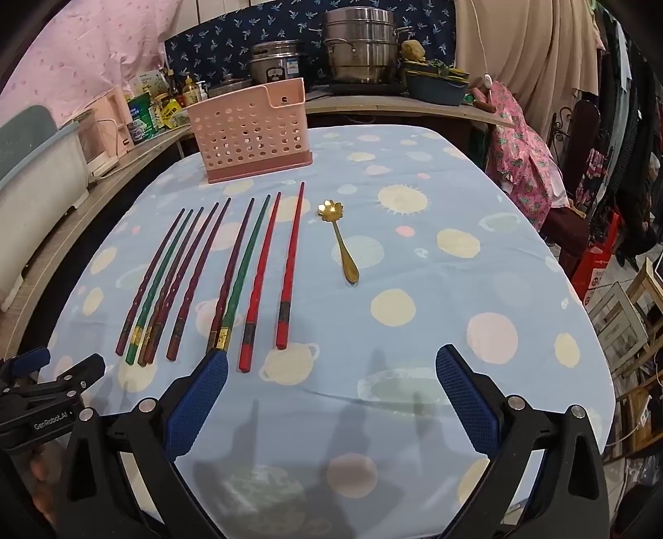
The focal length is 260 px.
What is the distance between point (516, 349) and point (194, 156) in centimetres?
71.6

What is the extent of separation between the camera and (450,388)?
0.097 m

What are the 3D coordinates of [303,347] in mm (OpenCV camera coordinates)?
(-21, 50, 179)

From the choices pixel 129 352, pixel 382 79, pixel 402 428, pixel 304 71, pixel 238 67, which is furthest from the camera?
pixel 238 67

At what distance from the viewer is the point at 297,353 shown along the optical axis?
177 mm

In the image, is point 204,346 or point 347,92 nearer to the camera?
point 204,346

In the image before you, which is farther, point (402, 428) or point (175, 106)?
point (175, 106)

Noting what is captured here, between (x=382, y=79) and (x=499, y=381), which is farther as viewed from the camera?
(x=382, y=79)

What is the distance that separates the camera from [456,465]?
0.112 metres

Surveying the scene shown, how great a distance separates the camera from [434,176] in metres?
0.331

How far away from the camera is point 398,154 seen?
393 mm

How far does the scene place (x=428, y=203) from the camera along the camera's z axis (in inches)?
11.21

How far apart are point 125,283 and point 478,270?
394 mm

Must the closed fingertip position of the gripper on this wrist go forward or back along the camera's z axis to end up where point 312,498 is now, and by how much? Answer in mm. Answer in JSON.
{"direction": "back", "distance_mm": 21}

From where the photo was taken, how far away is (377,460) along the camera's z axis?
0.122 metres

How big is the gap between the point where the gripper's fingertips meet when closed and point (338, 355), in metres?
0.047

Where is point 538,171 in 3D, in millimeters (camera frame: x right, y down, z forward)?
(768, -399, 668)

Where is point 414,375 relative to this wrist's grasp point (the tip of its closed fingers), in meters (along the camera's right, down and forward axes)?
(0.053, 0.028, 0.027)

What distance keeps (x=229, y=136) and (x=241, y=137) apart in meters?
0.021

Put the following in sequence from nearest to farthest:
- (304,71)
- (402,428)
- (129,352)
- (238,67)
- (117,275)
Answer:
(402,428) → (129,352) → (117,275) → (304,71) → (238,67)

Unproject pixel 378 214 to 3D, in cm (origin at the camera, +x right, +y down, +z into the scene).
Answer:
(5.0, -7.1, 27.6)

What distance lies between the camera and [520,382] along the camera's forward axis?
0.139m

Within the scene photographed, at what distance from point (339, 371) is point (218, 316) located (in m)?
0.110

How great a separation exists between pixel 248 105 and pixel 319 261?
0.876 ft

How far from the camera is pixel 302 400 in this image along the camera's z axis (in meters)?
0.153

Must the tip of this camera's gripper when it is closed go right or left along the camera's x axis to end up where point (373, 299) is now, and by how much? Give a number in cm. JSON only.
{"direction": "right", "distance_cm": 3.1}

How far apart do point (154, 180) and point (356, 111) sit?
1.937 ft
